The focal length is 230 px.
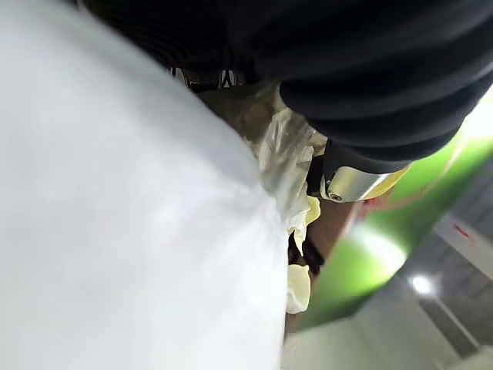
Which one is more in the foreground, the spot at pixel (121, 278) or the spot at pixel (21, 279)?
The spot at pixel (21, 279), by the look of it.

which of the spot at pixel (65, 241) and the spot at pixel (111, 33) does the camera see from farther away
The spot at pixel (111, 33) is deeper.

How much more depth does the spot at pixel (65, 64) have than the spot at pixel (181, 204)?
0.8 inches farther.

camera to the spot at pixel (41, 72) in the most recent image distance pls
I'd estimate 3.0 inches.

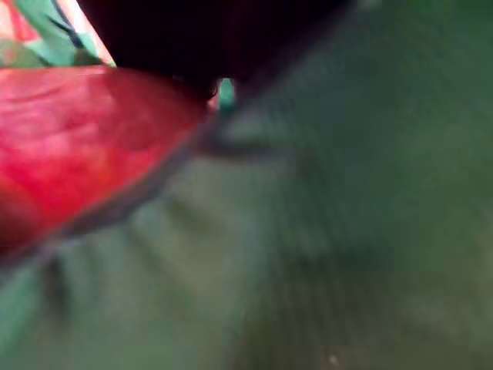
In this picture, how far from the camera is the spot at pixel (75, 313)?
Approximately 2.0 inches.

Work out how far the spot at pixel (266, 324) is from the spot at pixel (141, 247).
Looks like 1.6 inches.

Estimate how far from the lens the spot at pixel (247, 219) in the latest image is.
Estimated at 3.1 inches.

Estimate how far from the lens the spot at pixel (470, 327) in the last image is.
Roughly 2.2 inches from the viewpoint.

